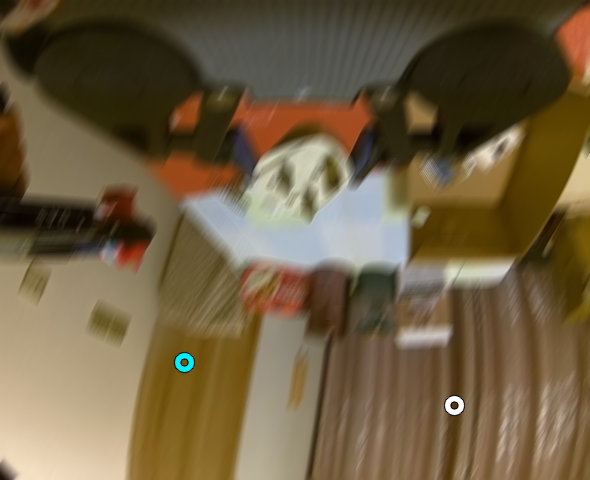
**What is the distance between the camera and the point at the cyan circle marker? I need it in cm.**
About 87.6 centimeters.

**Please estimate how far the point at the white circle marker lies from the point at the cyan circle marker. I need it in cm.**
About 133.5 centimeters.

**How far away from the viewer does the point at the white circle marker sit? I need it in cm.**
About 112.3 centimeters.

